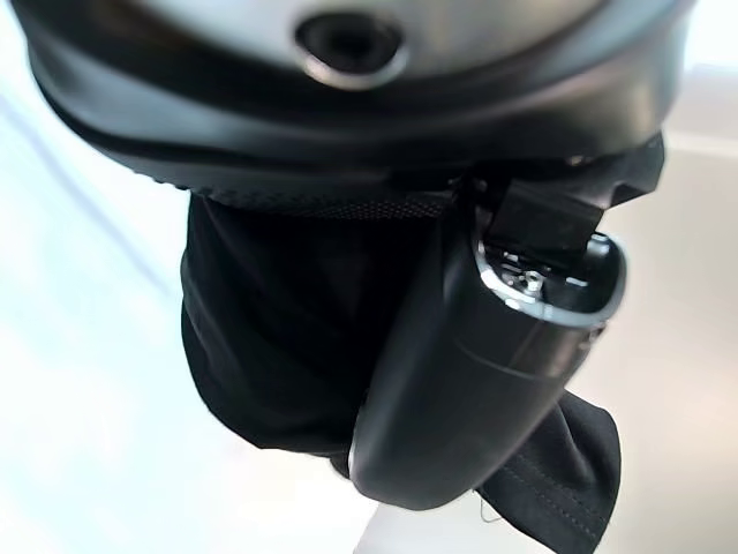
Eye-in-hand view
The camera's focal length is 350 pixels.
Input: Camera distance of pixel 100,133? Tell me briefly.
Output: 6.4 cm or so.
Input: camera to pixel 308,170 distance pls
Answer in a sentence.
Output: That's 7.0 cm.
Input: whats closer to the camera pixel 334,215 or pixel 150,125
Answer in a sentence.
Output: The nearer one is pixel 150,125.
